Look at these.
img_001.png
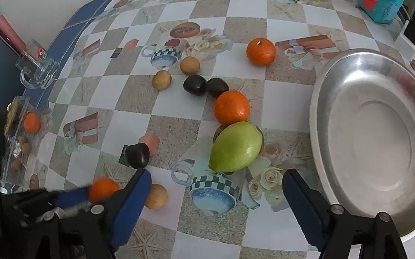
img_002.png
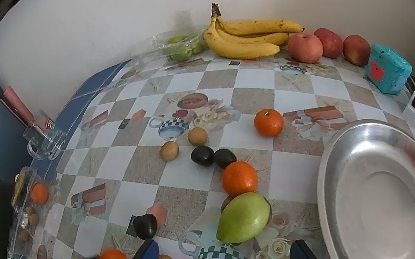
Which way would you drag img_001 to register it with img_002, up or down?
down
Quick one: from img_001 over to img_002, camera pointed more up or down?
up
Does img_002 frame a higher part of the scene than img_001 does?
yes
